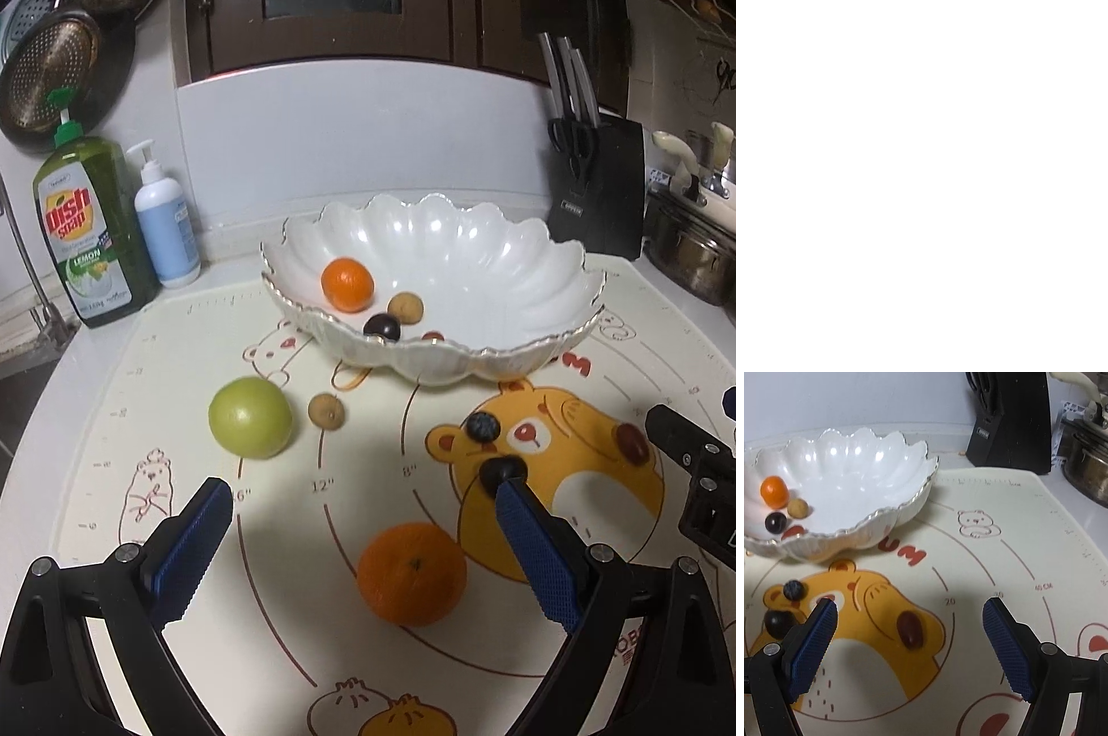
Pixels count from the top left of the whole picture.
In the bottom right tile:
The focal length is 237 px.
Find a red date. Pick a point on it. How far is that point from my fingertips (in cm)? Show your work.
Where the fingertips would meet: pixel (910, 602), depth ~ 12.9 cm
Red date: pixel (911, 630), depth ~ 17.3 cm
Forward = object depth - fingertip depth = 17.3 - 12.9 = 4.4 cm
Right of the fingertips ~ 0.0 cm
Down from the fingertips ~ 3.6 cm
Total distance = sqrt(forward**2 + right**2 + down**2) = sqrt(4.4**2 + 0.0**2 + 3.6**2) = 5.7 cm
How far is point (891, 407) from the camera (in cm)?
41.7
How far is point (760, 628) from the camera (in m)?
0.170
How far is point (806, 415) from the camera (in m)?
0.394
